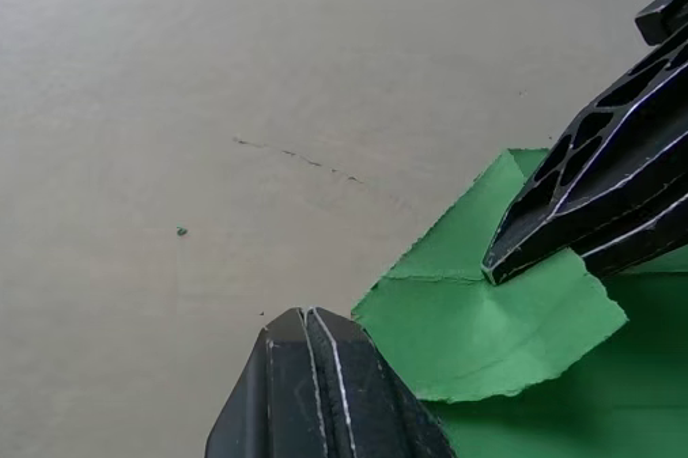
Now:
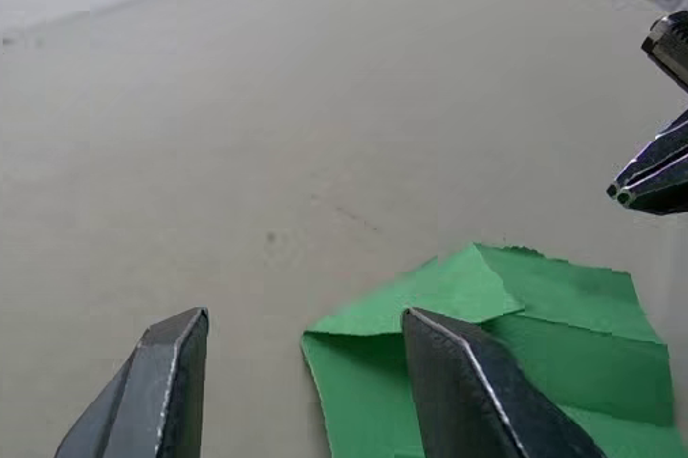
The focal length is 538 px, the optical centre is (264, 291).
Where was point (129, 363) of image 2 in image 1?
on the gripper
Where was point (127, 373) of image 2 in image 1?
on the gripper
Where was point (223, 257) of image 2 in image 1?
[84, 279]
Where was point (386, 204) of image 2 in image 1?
[352, 123]
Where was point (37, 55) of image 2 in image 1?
out of view
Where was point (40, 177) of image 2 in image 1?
out of view
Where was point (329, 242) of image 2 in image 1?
[269, 208]
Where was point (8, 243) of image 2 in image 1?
out of view
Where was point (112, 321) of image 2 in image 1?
out of view
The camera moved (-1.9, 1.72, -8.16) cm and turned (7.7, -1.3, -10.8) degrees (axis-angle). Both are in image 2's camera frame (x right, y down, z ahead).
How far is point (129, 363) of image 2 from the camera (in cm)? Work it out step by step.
In image 1: it moves with the camera, so can't triangulate
Estimated depth ≈ 7.5 cm
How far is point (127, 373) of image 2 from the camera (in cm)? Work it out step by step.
In image 1: it moves with the camera, so can't triangulate
Estimated depth ≈ 7.3 cm
